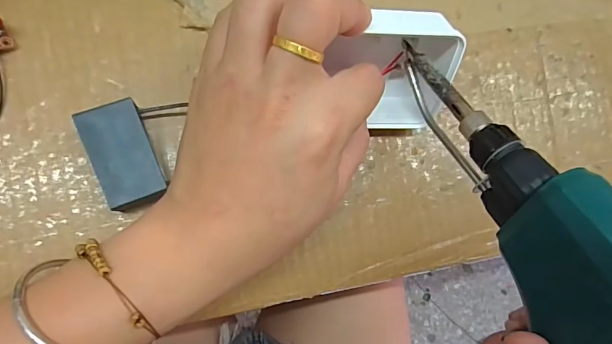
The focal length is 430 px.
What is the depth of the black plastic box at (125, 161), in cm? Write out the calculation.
Edges: (101, 105), (141, 205)
Actual size ≈ 5.3 cm
Size in the image = √((141 − 101)² + (205 − 105)²) = 108 px
Distance from the camera = focal length × actual size / size in the image = 430 × 5.3 / 108 = 21.1 cm
